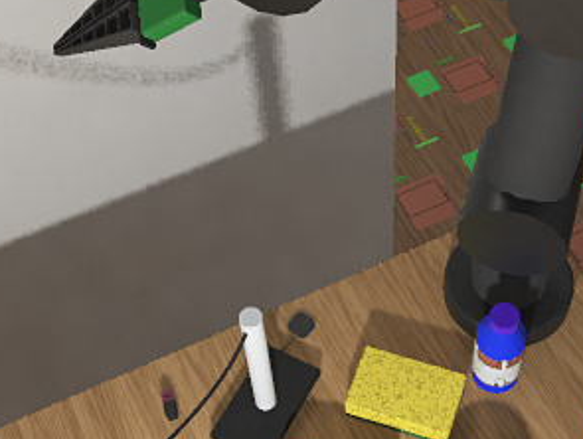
Prompt: Looking at this photo, what's the depth of the spot at pixel (412, 414), in meters? Round it. Answer in JSON.
Response: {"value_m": 1.2}

Prompt: depth of the bottle at (499, 349)
[meters] Round it. Answer in JSON.
Response: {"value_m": 1.2}

Prompt: What is the depth value of the sponge at (406, 396), in meters? Round it. Answer in JSON.
Response: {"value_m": 1.2}

Prompt: From this vantage point, how far off is the spot at pixel (378, 390), in meters? Round it. Answer in JSON.
Response: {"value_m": 1.2}

Prompt: Estimate the camera's range to the spot at pixel (483, 309). [meters] Round it. Answer in JSON.
Response: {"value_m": 1.3}

